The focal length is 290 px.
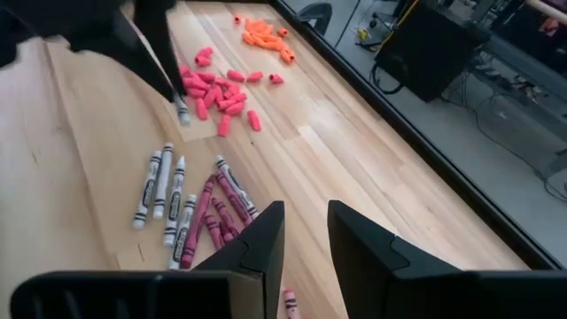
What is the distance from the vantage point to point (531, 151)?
2.165 metres

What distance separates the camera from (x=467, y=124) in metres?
2.154

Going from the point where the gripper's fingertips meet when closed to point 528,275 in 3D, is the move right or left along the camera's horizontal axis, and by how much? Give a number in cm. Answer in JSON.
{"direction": "right", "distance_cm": 2.0}

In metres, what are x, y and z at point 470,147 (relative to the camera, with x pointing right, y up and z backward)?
(1.298, 0.097, -1.960)

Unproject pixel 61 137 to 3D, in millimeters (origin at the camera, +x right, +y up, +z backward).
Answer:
(-203, 22, -264)

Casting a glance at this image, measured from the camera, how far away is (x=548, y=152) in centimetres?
223.2

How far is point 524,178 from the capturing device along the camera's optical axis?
1908 millimetres

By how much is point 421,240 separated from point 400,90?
82.93 inches

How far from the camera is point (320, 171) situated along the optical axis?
1.088 ft

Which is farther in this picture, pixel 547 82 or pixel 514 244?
pixel 547 82

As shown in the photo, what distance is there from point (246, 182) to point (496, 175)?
2098 millimetres

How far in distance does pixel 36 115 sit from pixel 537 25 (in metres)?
2.892

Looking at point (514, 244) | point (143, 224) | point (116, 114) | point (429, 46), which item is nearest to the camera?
point (143, 224)

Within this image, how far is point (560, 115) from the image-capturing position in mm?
2300

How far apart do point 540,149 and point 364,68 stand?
1520 millimetres

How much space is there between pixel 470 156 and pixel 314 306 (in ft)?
6.801

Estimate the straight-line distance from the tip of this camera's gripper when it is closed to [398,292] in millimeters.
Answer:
54

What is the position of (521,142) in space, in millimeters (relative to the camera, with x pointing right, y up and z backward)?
(1871, 152, -2224)

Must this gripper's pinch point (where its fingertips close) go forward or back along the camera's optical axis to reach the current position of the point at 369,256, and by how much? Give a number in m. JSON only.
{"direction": "back", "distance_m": 0.041}

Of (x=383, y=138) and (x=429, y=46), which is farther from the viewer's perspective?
(x=429, y=46)

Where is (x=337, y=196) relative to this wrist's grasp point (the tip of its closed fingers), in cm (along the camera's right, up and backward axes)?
(5.0, -1.9, -20.6)

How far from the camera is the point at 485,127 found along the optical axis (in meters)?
2.215

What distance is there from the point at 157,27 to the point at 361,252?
0.626 ft

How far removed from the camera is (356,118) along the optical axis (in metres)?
0.421

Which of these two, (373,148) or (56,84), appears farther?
(373,148)

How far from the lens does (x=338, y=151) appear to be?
0.362m

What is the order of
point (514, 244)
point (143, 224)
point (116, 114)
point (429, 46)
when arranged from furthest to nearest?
point (429, 46) → point (514, 244) → point (116, 114) → point (143, 224)
